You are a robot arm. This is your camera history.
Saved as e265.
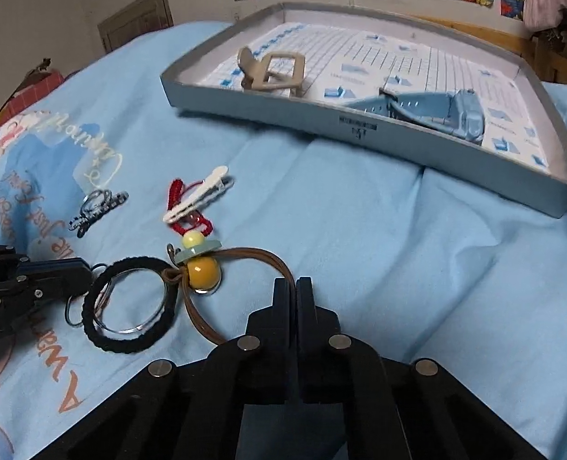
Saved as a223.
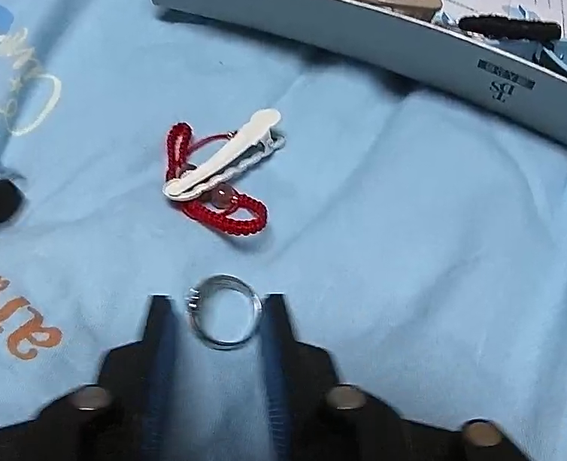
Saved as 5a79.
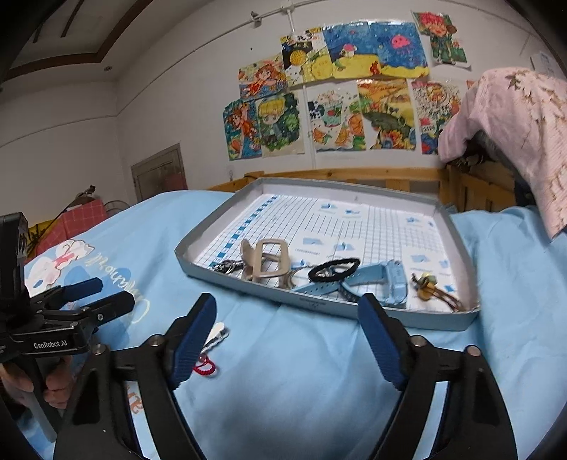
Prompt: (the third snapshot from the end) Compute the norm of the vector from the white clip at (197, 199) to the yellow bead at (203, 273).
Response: ~2.4 inches

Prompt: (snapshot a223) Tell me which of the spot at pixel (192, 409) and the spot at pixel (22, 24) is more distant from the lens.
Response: the spot at pixel (22, 24)

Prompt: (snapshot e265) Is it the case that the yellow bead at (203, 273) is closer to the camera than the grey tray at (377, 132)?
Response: yep

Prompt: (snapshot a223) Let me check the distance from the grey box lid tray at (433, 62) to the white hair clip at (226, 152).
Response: ~3.5 inches

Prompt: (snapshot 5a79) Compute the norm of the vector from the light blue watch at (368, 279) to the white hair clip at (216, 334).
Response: ~6.2 inches

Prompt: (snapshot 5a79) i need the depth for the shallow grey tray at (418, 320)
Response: ~5.9 inches

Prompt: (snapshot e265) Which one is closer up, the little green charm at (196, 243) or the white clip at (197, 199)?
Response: the little green charm

